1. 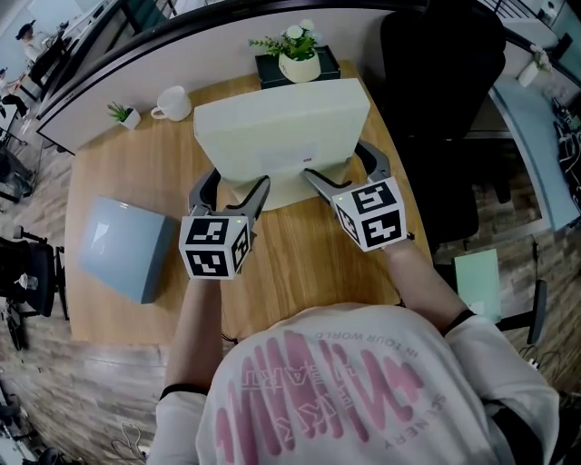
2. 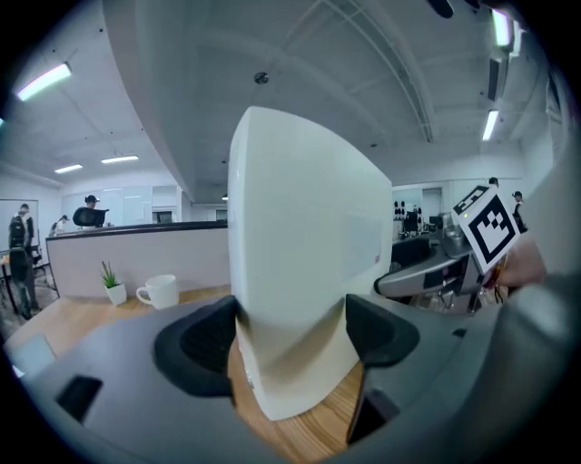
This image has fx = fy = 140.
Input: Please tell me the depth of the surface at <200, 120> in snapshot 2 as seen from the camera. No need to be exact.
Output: The depth at the surface at <200, 120> in snapshot 2 is 8 ft.
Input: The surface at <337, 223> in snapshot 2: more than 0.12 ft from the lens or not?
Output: Yes
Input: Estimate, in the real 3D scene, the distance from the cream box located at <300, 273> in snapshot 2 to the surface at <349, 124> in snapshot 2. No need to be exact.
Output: As the crow flies, the cream box located at <300, 273> in snapshot 2 to the surface at <349, 124> in snapshot 2 is 14 ft.
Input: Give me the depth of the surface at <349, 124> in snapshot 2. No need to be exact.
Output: From the lens, the surface at <349, 124> in snapshot 2 is about 10 ft away.
